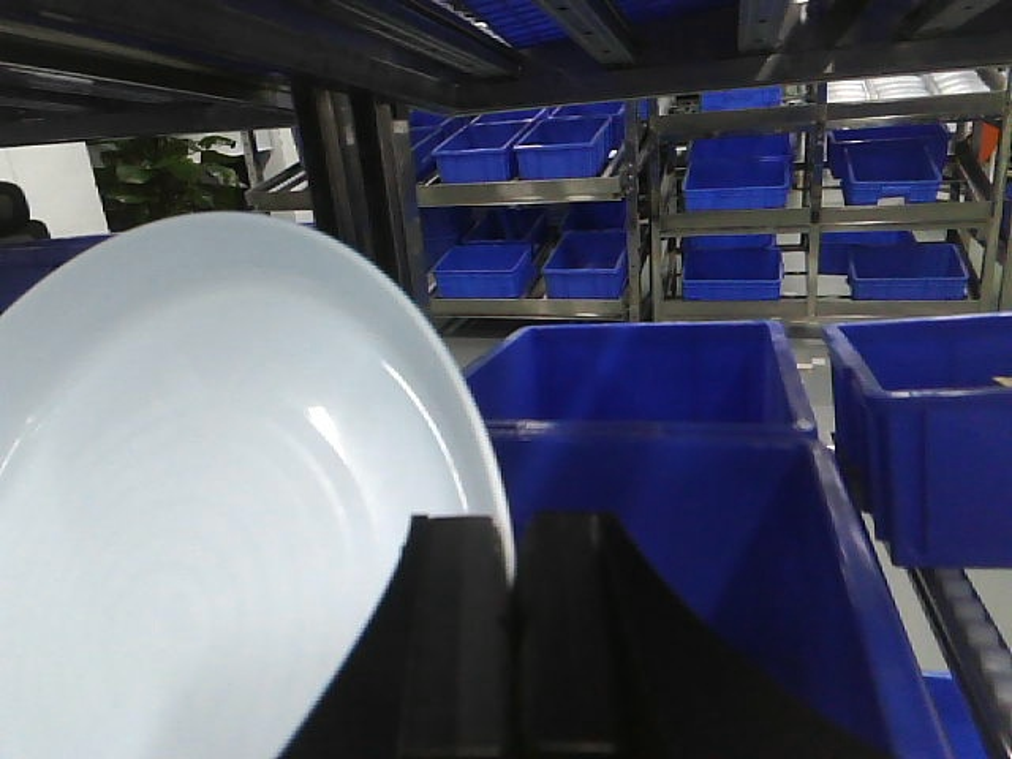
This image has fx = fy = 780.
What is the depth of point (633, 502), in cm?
62.5
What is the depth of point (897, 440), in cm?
71.2
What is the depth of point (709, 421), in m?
1.099
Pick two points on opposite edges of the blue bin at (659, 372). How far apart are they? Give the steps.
Physical size ≈ 37.6 cm
Opposite edges: (477, 363), (799, 379)
Size in pixels = √((799 − 477)² + (379 − 363)²) = 322 px
